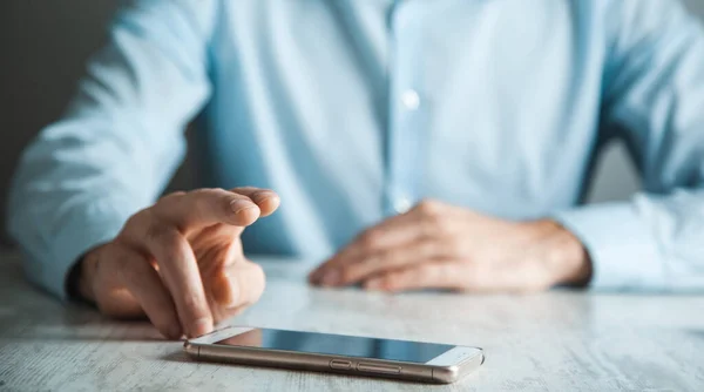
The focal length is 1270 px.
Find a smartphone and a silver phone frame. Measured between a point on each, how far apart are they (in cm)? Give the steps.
Smartphone: at (338, 355), depth ≈ 62.4 cm
Silver phone frame: at (324, 363), depth ≈ 62.2 cm
Difference in the image plane ≈ 0.8 cm
Depth difference = 62.4 − 62.2 = 0.2 cm
Distance = √(difference in the image plane² + depth difference²) = √(0.8² + 0.2²) = 0.8 cm
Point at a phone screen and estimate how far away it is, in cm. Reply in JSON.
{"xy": [337, 345], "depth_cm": 64.9}
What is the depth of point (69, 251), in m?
0.842
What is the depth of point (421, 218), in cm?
93.6
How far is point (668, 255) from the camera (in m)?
0.974
